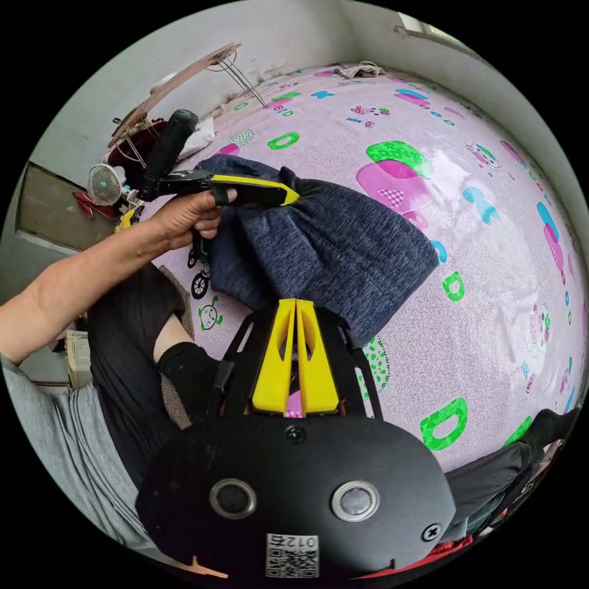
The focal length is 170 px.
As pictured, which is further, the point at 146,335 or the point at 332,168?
the point at 332,168

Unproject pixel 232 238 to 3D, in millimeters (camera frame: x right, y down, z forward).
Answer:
(-135, -129, 336)

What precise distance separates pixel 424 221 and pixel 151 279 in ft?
2.263

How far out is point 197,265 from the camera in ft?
1.485

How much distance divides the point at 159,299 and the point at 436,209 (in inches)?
27.72

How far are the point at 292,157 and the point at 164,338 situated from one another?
61.5 cm

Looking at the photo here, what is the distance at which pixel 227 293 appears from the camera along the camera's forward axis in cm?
32.5

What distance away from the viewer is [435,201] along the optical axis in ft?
0.946

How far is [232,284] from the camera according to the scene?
0.320 m

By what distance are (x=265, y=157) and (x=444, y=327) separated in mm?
696

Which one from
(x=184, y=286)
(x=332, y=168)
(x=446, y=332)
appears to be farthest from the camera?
(x=184, y=286)

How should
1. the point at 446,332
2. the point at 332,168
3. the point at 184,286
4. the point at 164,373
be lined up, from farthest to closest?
the point at 184,286
the point at 332,168
the point at 164,373
the point at 446,332

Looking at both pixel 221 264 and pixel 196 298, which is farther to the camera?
pixel 196 298

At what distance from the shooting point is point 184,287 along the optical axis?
1.493ft

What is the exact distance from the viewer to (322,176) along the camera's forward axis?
1.258ft

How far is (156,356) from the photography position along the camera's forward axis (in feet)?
0.986

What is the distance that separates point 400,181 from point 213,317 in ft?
1.928

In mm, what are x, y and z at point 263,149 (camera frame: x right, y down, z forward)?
(-120, -549, 481)

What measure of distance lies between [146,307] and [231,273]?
0.793ft

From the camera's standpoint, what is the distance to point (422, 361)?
0.256 metres

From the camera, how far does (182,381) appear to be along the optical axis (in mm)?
282

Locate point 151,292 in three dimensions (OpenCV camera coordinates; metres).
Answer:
(-0.370, -0.018, 0.345)
